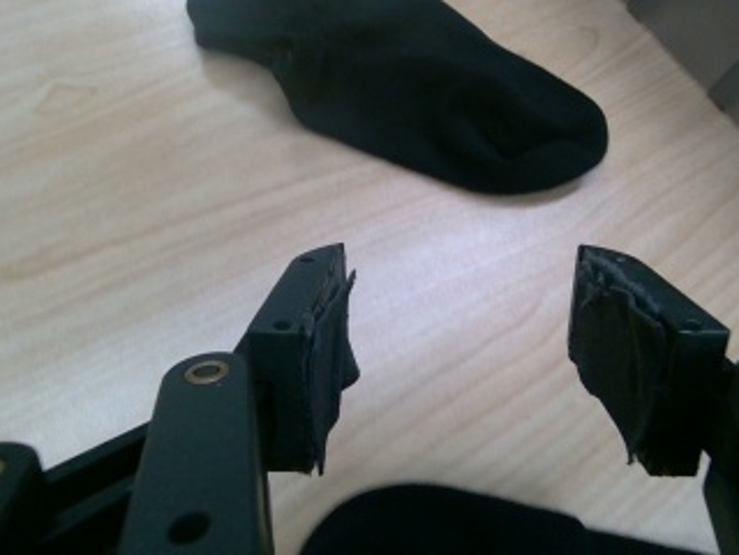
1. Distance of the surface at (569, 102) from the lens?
about 190 millimetres
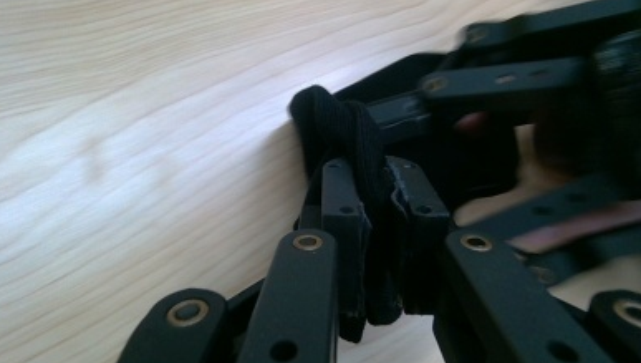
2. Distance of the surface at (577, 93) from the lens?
about 93 millimetres
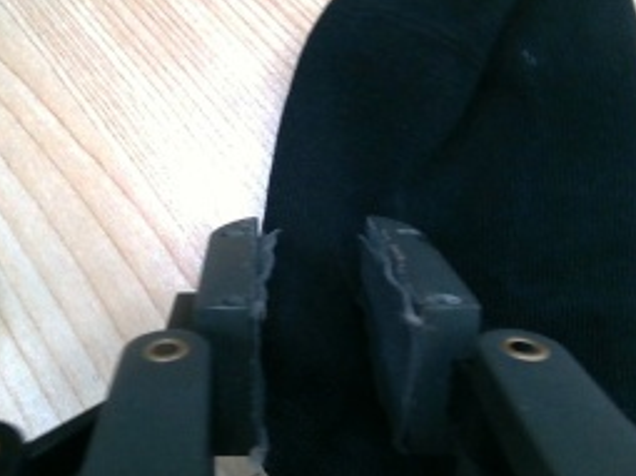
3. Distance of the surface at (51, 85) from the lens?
about 137 millimetres
